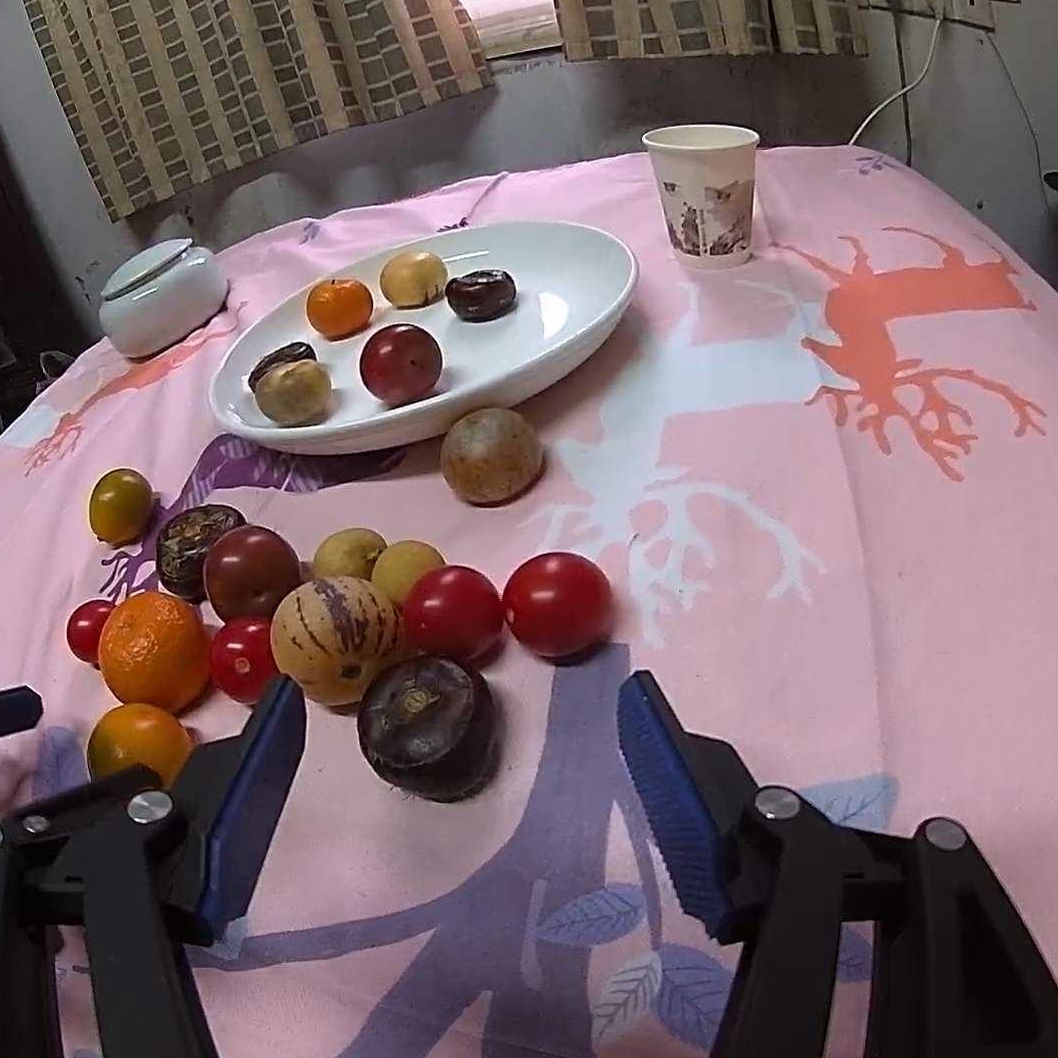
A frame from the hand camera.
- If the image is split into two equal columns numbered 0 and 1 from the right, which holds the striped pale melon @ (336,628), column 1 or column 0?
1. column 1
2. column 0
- 1
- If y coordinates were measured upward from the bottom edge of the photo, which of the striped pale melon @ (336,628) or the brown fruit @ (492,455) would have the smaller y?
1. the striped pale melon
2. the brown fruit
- 1
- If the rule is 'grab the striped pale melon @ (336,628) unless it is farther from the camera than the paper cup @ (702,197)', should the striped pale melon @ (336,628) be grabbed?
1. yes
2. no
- 1
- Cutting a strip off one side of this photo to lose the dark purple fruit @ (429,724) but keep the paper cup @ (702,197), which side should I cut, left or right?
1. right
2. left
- 2
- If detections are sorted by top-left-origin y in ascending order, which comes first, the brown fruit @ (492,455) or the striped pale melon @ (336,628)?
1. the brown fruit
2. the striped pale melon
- 1
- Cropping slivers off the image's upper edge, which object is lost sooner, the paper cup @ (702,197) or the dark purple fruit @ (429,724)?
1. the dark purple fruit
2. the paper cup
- 2
